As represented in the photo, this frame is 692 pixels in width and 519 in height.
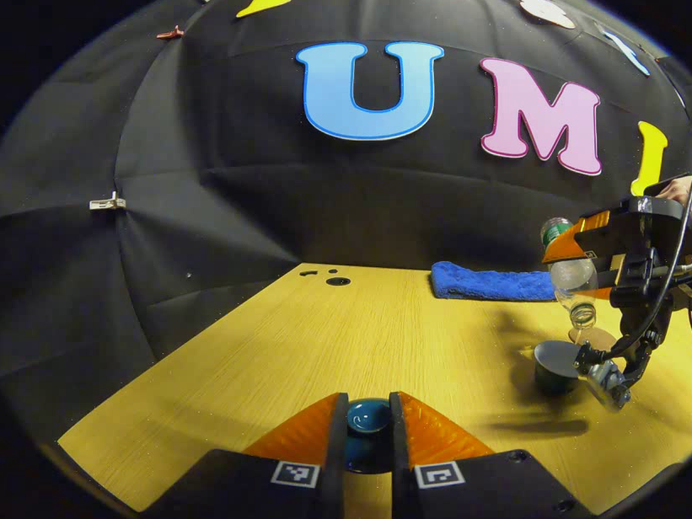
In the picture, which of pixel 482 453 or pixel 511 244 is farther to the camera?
pixel 511 244

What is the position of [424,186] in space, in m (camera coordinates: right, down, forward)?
(0.171, -0.186, 0.562)

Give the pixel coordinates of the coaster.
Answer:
(594,336)

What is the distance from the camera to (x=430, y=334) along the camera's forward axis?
35.2 cm

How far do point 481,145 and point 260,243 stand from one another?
0.609 meters

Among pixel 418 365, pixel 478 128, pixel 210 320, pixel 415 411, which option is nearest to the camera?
pixel 415 411

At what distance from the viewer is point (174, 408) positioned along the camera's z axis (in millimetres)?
183

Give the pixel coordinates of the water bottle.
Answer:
(571,278)

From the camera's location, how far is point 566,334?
306 millimetres

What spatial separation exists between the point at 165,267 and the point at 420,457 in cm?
72.8

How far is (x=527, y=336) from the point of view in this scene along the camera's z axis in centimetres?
31.9

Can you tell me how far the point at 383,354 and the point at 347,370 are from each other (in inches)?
2.15

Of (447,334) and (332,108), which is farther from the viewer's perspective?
(332,108)

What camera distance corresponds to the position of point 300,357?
0.962 feet

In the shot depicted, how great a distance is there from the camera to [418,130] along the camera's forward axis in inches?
19.96

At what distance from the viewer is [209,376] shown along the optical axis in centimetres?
24.2

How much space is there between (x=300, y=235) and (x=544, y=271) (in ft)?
2.061

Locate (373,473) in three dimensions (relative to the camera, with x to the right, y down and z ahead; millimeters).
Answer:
(10, 105, 82)

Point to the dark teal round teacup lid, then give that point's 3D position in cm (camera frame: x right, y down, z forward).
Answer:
[368,417], at (1.0, 8.7, 11.0)

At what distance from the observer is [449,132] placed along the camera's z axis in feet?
1.627
